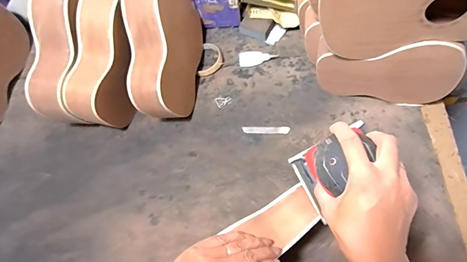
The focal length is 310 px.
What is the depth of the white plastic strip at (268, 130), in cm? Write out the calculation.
Edges: (242, 130), (290, 130)
True size ≈ 10.6 cm
Apparent size = 290 - 242 = 48 px
Depth = focal length × true size / apparent size = 310 × 10.6 / 48 = 68.5 cm
